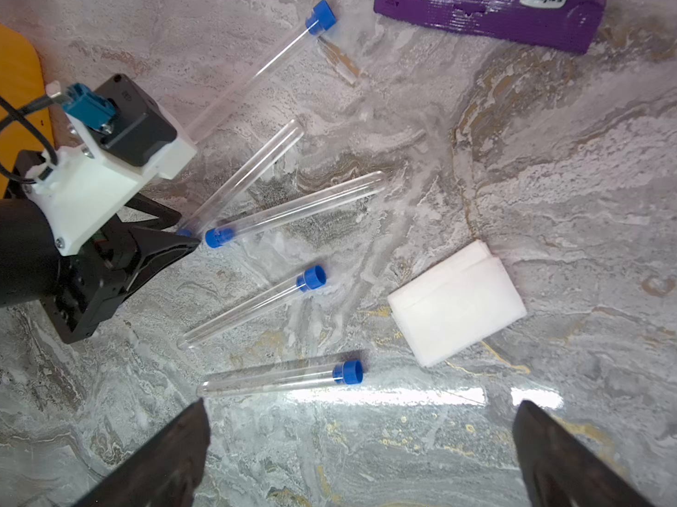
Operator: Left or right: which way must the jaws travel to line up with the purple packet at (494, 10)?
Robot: right
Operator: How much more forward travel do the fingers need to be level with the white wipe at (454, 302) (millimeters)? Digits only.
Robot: 104
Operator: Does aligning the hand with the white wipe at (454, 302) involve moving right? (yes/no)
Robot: Yes
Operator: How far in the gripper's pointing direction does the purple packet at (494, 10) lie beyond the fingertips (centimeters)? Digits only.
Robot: 16.2
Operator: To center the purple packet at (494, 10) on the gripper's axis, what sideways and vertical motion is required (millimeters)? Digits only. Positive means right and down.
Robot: [80, -121]
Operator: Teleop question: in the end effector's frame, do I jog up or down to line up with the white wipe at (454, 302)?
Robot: down
